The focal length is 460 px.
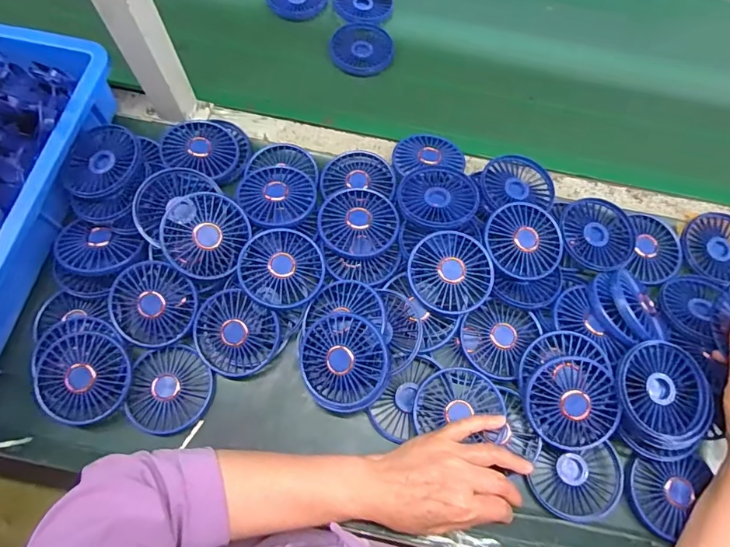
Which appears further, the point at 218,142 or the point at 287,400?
the point at 218,142

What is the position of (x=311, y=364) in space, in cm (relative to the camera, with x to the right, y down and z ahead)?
(-5.3, 9.0, 45.2)

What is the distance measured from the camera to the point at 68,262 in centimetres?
46.9

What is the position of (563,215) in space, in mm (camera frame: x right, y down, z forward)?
(228, -67, 524)

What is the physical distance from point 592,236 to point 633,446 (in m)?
0.223

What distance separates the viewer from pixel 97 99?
51.4 cm

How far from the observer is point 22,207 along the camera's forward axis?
448 mm

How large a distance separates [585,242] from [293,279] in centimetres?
32.8

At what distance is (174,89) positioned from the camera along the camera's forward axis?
0.535 m

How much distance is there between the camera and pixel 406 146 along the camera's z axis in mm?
555

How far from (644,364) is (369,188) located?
331 mm

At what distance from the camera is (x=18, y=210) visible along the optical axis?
44.7 cm

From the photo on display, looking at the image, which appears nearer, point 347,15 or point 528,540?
point 528,540

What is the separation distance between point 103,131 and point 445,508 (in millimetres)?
518

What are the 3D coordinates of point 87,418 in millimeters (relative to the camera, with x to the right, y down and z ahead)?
(-268, 140, 442)

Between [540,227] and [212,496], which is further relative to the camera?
[540,227]

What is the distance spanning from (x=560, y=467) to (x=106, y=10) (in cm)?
62.2

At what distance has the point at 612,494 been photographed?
439 mm

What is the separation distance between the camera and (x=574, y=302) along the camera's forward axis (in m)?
0.480

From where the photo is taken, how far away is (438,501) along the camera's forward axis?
0.387 metres

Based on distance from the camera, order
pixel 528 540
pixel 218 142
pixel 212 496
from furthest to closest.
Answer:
pixel 218 142, pixel 528 540, pixel 212 496

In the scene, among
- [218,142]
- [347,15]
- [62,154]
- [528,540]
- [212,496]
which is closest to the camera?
[212,496]

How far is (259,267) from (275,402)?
13.9 centimetres
